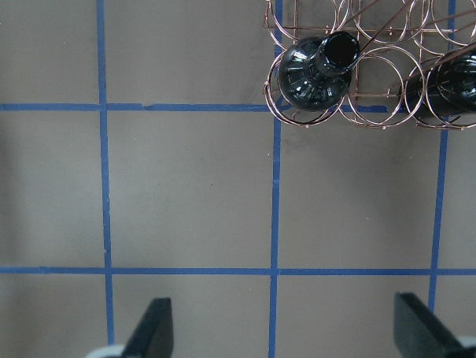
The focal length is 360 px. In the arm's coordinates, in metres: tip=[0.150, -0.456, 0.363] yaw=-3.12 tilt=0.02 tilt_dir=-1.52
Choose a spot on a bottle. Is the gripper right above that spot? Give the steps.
Bottle: at (303, 87)
Going straight down, the gripper lands at: (263, 191)
Error right in the image ≈ 0.035 m
Error up in the image ≈ 0.121 m
Image right, in the arm's axes = (cos(yaw), sin(yaw)) = (cos(-3.12), sin(-3.12)) = (-1.000, -0.022)
Image up, in the arm's axes = (-sin(yaw), cos(yaw)) = (0.022, -1.000)
Move = error right * image right + error up * image up = 0.035 * (-1.000, -0.022) + 0.121 * (0.022, -1.000) = (-0.032, -0.122) m
New position = tip + move = (0.150, -0.456) + (-0.032, -0.122) = (0.118, -0.578) m
Distance to move = sqrt((-0.032)^2 + (-0.122)^2) = 0.126 m
Lined up (within 0.02 m)? 0.126 >= 0.02, so no
